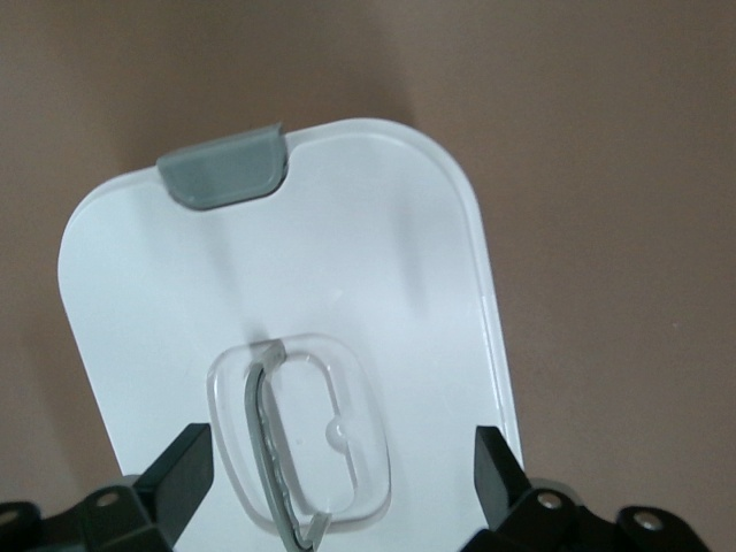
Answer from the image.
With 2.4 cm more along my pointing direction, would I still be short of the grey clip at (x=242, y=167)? yes
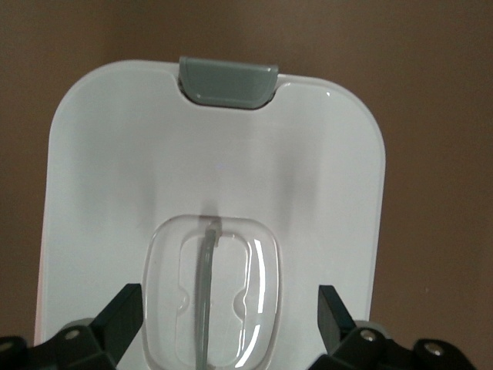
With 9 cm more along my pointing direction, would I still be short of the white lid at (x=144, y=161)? no
